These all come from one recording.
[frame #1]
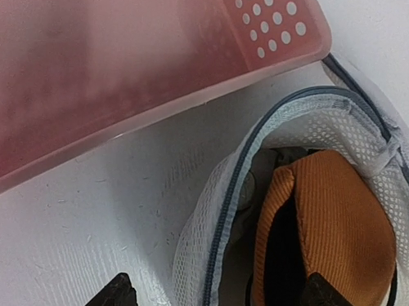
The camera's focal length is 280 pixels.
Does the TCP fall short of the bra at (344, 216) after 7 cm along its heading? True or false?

False

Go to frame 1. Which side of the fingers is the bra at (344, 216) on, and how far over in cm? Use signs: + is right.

5.8

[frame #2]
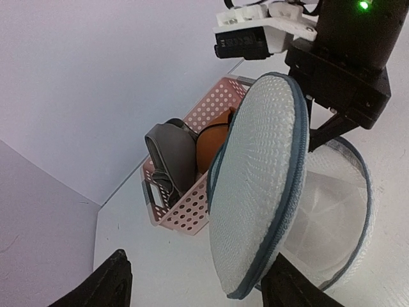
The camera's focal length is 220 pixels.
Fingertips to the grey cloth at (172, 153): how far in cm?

29.9

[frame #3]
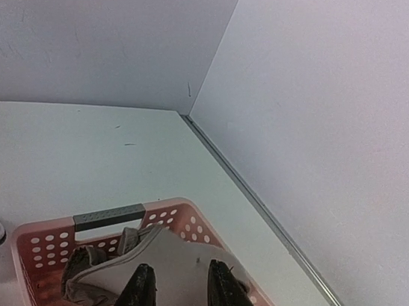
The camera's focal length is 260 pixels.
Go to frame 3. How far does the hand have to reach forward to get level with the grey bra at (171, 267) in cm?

7.8

